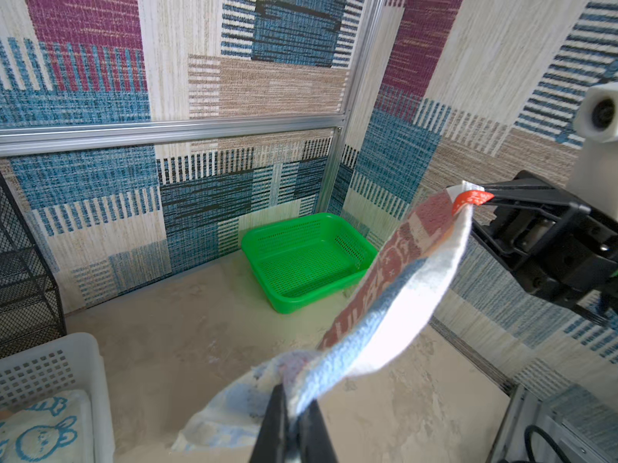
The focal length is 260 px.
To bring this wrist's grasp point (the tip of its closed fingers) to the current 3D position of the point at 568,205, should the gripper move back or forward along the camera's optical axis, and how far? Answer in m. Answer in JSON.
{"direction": "forward", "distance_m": 0.103}

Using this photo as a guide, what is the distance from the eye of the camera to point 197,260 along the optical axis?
0.76 m

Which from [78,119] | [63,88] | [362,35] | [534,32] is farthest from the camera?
[362,35]

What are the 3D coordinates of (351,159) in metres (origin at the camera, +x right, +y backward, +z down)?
(0.138, -0.874, -0.229)

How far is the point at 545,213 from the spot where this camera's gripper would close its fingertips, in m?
0.22

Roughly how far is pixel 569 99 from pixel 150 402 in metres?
0.92

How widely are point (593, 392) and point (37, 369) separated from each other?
3.497ft

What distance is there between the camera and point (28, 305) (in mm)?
469

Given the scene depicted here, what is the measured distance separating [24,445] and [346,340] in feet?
1.70

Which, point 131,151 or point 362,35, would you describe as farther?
point 362,35

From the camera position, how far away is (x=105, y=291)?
1.992 feet

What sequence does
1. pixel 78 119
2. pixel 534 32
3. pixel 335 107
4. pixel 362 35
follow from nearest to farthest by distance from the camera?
pixel 78 119 < pixel 534 32 < pixel 362 35 < pixel 335 107

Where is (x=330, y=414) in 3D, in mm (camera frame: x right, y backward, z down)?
(40, -538, 345)

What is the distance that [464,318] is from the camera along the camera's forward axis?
0.75 metres

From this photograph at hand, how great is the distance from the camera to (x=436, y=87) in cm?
63.0

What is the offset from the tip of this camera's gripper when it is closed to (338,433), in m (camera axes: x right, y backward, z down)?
(0.061, -0.422, 0.317)

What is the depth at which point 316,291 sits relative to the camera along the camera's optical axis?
2.115 ft

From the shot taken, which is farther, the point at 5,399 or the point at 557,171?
the point at 557,171

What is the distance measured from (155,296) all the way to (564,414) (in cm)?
100.1

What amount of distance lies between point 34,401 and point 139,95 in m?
0.53

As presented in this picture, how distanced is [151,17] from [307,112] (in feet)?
1.39

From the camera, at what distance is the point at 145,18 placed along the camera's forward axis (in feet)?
1.28

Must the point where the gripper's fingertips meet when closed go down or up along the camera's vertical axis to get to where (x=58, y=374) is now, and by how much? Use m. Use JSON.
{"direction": "down", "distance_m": 0.186}

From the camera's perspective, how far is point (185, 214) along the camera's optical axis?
65.4 centimetres

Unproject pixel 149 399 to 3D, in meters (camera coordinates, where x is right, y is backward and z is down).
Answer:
(-0.301, -0.479, 0.296)

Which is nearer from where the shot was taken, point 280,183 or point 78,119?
point 78,119

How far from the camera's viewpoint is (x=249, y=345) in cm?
60.3
